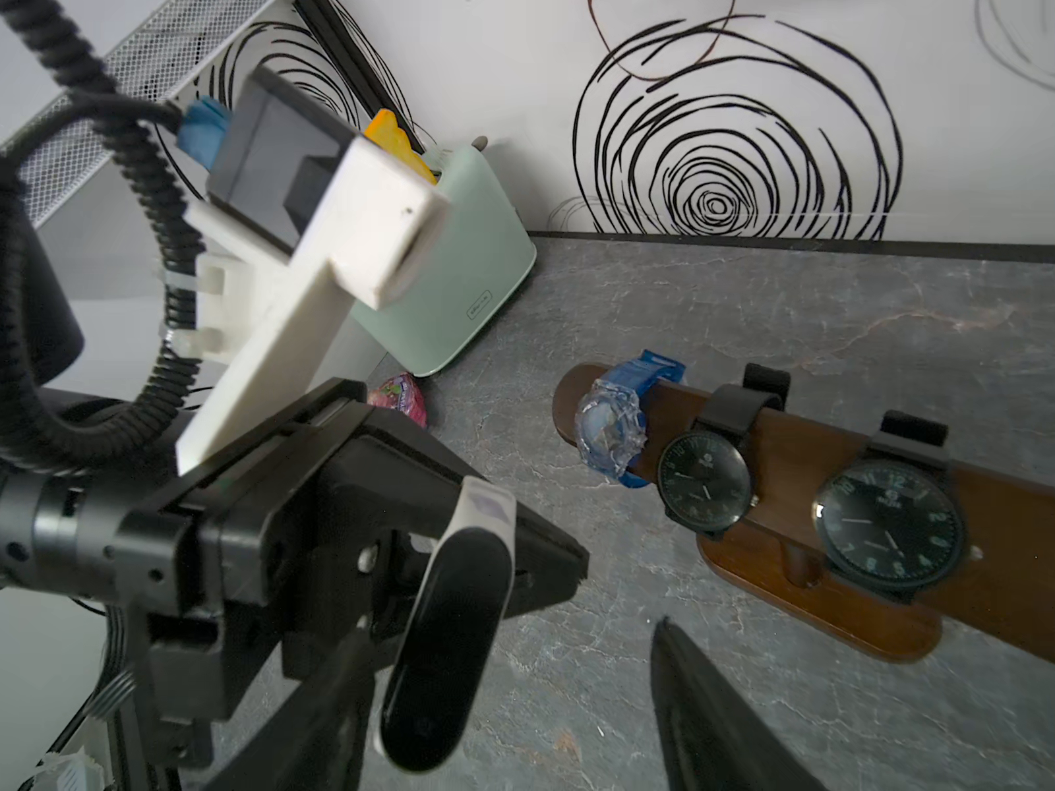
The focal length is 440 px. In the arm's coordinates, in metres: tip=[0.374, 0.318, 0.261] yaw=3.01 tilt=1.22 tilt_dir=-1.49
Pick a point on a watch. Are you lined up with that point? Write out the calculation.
Watch: at (448, 630)
Spot straight below the gripper: (719, 743)
Error right in the picture ≈ -0.011 m
Error up in the picture ≈ 0.002 m
Picture right, in the arm's axes = (cos(yaw), sin(yaw)) = (cos(3.01), sin(3.01)) = (-0.991, 0.131)
Picture up, in the arm's axes = (-sin(yaw), cos(yaw)) = (-0.131, -0.991)
Move = error right * picture right + error up * picture up = -0.011 * (-0.991, 0.131) + 0.002 * (-0.131, -0.991) = (0.011, -0.003) m
Target = tip + move = (0.374, 0.318) + (0.011, -0.003) = (0.385, 0.315) m
Length of the move = sqrt(0.011^2 + (-0.003)^2) = 0.011 m
Lined up (within 0.02 m)? 0.011 < 0.02, so yes
